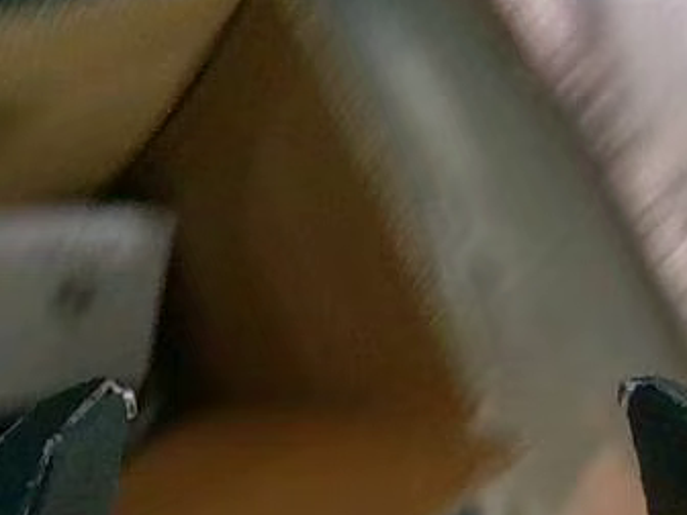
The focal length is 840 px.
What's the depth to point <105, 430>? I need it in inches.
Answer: approximately 3.8 in
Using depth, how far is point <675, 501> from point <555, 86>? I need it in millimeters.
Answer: approximately 265 mm
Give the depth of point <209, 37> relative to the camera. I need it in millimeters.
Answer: approximately 362 mm
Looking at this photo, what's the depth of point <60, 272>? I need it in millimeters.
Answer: approximately 499 mm
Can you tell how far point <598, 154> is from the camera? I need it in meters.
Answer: approximately 0.336 m
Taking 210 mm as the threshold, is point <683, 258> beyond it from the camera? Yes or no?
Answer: yes
